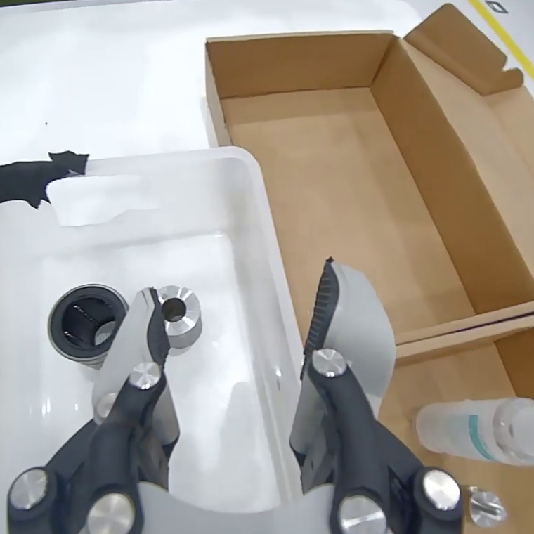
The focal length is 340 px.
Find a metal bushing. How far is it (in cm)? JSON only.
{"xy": [86, 317], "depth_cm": 24.0}
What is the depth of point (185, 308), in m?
0.246
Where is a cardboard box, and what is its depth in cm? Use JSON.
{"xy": [412, 159], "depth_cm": 36.3}
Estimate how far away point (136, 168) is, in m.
0.232
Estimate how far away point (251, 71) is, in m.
0.357
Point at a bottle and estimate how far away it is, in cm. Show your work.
Position in the image: (508, 430)
Endpoints: (514, 398), (514, 464)
Size in pixels = 464 - 398 = 66 px
True size ≈ 3.9 cm
Distance from the camera = focal length × true size / size in pixels = 340 × 3.9 / 66 = 20.1 cm
